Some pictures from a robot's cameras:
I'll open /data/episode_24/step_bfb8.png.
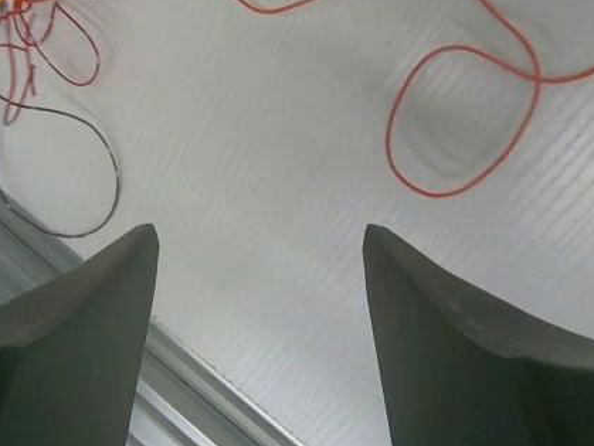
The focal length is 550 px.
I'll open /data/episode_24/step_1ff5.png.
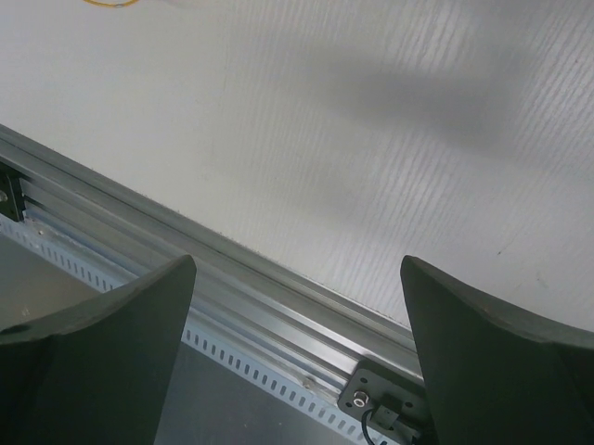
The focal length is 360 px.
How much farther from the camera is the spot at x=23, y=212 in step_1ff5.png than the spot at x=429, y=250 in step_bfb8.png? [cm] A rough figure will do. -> 16
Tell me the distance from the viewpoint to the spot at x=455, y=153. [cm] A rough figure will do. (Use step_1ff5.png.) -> 20
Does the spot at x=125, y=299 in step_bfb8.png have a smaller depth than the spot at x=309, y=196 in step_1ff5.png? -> yep
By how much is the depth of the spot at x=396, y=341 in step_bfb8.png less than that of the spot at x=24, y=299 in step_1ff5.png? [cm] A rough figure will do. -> 42
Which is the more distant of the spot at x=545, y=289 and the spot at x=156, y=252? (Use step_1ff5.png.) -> spot at x=156, y=252
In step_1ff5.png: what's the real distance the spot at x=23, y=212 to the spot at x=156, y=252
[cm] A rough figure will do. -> 20
